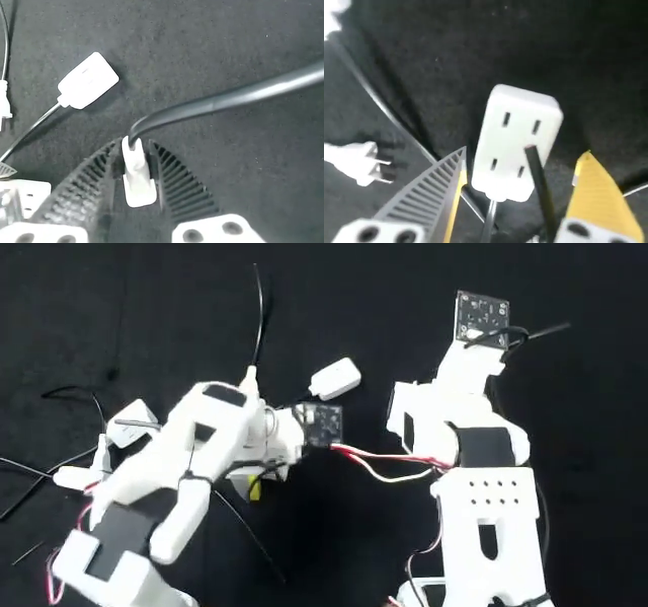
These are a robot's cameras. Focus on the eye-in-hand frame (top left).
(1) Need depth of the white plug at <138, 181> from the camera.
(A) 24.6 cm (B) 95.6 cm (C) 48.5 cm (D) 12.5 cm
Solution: D
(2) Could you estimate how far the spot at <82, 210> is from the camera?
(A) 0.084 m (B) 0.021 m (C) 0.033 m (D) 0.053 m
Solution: A
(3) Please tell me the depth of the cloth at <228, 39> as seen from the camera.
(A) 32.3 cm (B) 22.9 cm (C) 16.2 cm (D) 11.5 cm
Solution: B
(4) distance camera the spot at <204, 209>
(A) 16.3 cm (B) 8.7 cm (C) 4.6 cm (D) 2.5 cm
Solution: B
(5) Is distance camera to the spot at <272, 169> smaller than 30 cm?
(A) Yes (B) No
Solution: A
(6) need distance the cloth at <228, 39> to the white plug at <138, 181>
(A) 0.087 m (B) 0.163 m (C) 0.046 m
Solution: B
